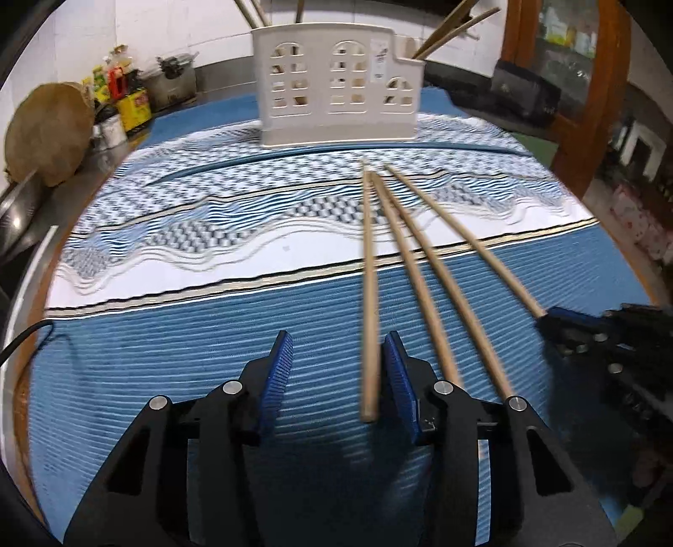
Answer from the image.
### If you stretched a string from the cream utensil holder seen at column 337, row 84 straight to the spot at pixel column 242, row 198, how long would it be? (Unit: metres) No need to be exact.
~0.16 m

### In this picture, how far from the camera is the spot at pixel column 235, row 302? (Unit: metres) No need to be exact.
~0.14 m

### How far does the spot at pixel column 218, row 93 lie from the point of view of this shot? (Unit: metres) No need to be exact.
~0.67 m

### Need depth of the cream utensil holder seen at column 337, row 84 from the camera. (Unit: metres) No need to be exact.
~0.22 m

